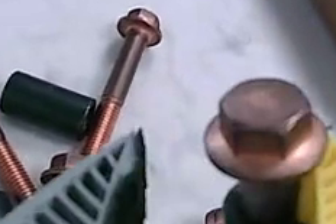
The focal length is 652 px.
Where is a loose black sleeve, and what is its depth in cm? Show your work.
Location: (49, 104)
Opposite edges: (3, 89), (90, 121)
Span in the image = sqrt((90 - 3)^2 + (121 - 89)^2) = 93 px
Physical span: about 3.6 cm
Depth = focal length * physical span / span in the image = 652 * 3.6 / 93 = 25.2 cm
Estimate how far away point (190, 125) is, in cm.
27.6
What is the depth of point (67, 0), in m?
0.30
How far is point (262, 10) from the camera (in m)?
0.32
